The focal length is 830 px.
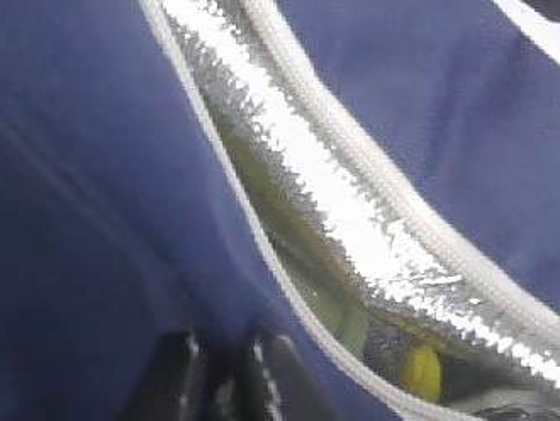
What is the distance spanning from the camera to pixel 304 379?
0.111 meters

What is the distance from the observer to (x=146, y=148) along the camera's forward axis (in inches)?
4.53

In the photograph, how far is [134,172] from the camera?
11.6 centimetres

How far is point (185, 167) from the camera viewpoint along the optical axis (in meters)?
0.117

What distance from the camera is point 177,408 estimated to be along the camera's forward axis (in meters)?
0.104

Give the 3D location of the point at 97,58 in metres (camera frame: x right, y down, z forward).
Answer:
(-0.025, -0.021, 0.111)

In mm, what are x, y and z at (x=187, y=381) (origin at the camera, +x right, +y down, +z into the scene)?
(-12, 22, 106)

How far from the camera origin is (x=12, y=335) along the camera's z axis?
5.29 inches

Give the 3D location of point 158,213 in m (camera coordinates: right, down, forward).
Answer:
(-0.017, 0.000, 0.117)

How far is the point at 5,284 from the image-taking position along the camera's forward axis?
0.132 m

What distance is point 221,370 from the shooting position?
0.118 meters

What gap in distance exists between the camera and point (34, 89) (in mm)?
111
